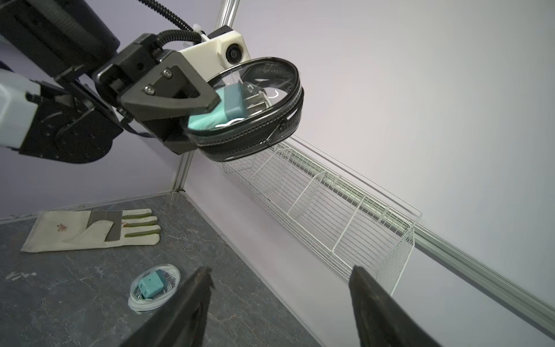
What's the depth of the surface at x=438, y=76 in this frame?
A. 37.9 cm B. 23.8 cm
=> A.
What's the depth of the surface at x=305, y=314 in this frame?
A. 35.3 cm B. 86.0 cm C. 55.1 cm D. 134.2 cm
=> C.
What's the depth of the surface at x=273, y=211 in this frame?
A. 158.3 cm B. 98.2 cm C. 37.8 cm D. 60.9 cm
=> D.
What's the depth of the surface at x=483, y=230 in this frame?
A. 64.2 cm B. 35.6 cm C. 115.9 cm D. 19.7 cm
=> B.
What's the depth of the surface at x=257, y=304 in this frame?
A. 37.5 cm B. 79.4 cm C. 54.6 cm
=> C.
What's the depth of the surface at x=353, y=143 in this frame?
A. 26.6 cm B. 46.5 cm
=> B.
